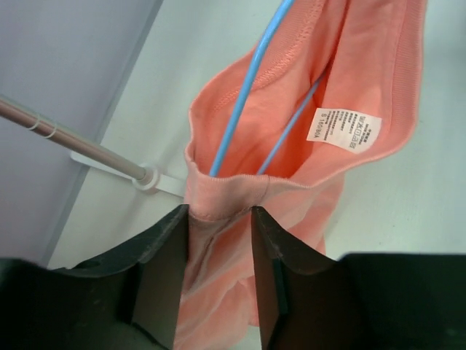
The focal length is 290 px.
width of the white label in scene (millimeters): 25
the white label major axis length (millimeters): 44
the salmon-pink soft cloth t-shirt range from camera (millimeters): 174
